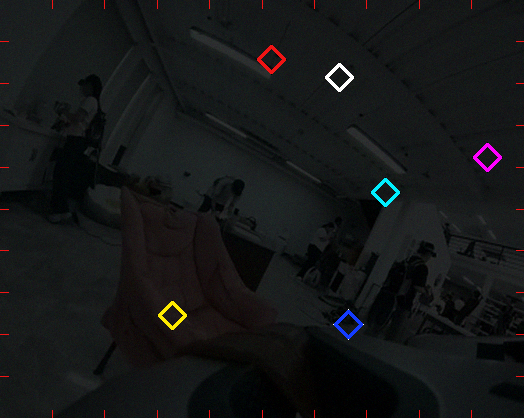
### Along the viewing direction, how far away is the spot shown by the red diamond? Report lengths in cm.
255

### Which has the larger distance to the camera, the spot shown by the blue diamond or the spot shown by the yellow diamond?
spot shown by the blue diamond

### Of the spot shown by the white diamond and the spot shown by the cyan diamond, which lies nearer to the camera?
spot shown by the white diamond

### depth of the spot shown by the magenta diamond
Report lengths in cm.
167

